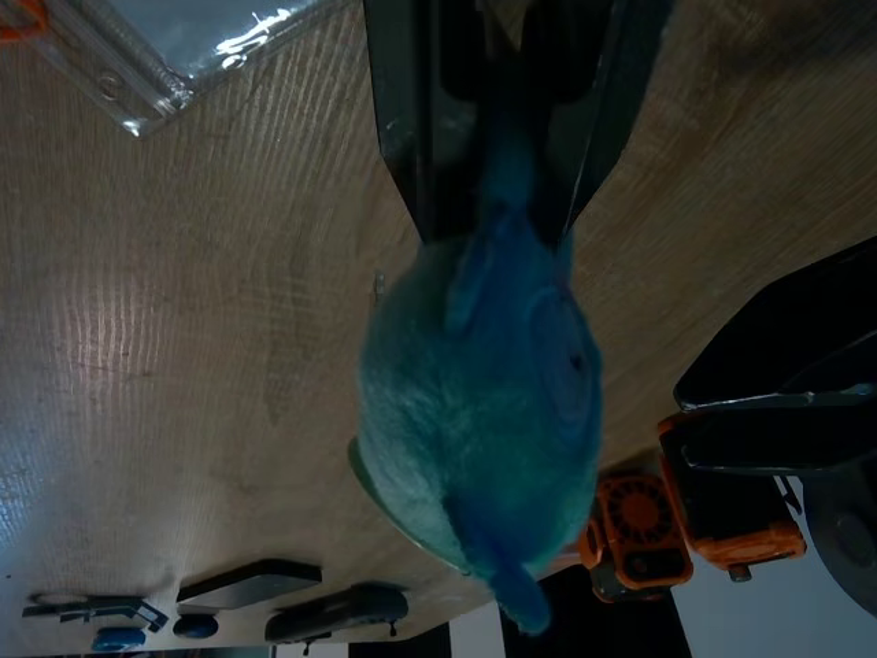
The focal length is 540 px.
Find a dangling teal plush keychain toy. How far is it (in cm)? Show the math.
Location: (476, 446)
Opposite edges: (461, 569), (517, 62)
Apparent size = sqrt((517 - 461)^2 + (569 - 62)^2) = 510 px
Actual size ≈ 7.2 cm
Depth = focal length * actual size / apparent size = 540 * 7.2 / 510 = 7.6 cm
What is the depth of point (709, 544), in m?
0.32
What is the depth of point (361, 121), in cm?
15.8
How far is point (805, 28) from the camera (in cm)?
15.0
